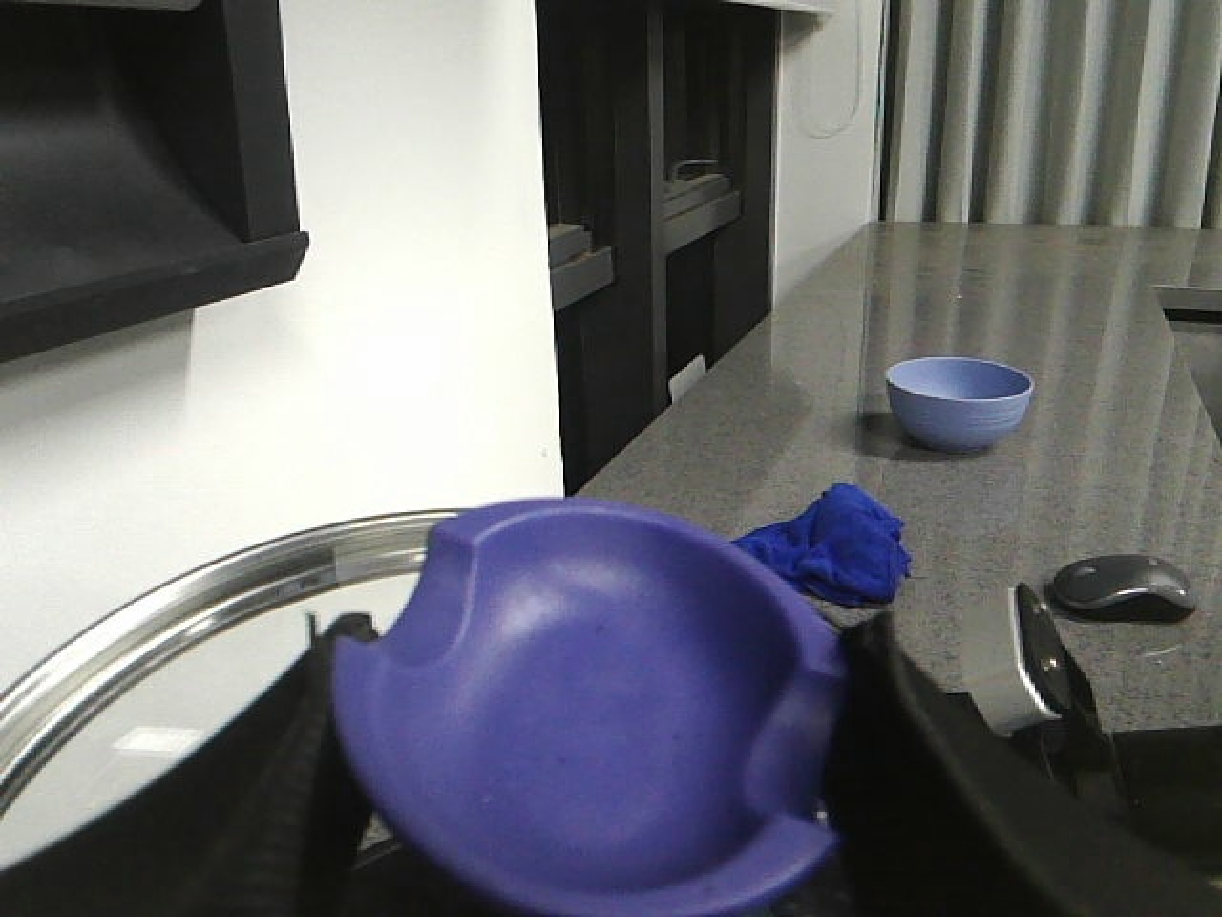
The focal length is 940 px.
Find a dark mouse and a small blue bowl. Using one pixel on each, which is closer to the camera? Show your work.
Dark mouse: at (1121, 587), depth ≈ 70.1 cm
Small blue bowl: at (957, 404), depth ≈ 94.8 cm
Compare the depths: 70.1 < 94.8
Closer: dark mouse
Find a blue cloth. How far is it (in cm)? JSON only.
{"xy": [831, 547], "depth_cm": 76.7}
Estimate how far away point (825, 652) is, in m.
0.116
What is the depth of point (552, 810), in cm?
10.6
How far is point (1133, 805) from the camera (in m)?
0.077
